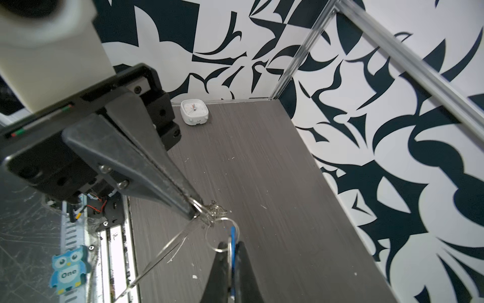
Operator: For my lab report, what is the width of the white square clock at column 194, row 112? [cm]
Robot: 9.7 cm
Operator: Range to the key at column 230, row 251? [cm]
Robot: 8.4 cm
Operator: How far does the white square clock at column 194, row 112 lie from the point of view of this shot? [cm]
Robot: 60.1 cm
